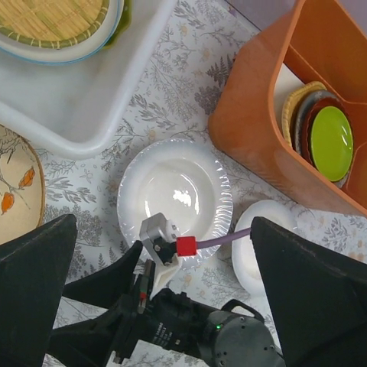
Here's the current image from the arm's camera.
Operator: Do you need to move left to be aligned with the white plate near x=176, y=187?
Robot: no
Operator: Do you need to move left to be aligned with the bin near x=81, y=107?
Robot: yes
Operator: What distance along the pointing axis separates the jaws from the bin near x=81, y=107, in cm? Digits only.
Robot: 28.0
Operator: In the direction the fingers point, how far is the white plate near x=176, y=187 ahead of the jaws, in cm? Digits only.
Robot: 23.9
